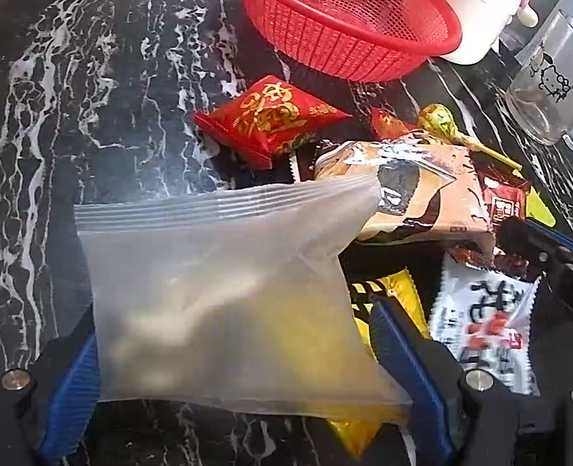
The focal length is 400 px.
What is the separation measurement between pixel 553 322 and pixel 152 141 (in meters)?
0.271

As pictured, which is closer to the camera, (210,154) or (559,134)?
(210,154)

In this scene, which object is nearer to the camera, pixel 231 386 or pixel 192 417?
pixel 231 386

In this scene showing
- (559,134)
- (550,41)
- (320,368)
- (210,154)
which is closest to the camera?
(320,368)

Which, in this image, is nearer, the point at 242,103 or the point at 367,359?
the point at 367,359

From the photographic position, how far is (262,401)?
9.8 cm

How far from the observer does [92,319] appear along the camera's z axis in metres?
0.095

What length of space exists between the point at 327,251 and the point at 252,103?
100mm

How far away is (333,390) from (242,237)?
46 mm

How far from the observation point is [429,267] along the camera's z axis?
7.18 inches

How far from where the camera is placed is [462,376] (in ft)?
0.260

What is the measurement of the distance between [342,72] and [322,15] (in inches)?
2.05

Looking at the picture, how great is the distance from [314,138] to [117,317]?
0.137 m

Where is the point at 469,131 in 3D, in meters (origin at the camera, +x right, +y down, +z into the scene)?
(0.146, -0.075, 0.281)

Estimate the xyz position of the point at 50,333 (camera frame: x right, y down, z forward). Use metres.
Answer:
(-0.089, 0.041, 0.130)

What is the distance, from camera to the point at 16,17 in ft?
0.650

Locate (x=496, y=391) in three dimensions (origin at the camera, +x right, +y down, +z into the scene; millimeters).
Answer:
(46, 35, 73)

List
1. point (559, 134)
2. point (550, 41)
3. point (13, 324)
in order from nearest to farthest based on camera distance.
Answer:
point (13, 324), point (550, 41), point (559, 134)

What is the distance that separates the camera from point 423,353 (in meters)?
0.089

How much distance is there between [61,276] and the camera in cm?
14.1

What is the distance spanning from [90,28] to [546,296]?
352 mm

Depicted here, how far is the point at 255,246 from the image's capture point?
0.102m

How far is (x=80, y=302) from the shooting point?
140 millimetres
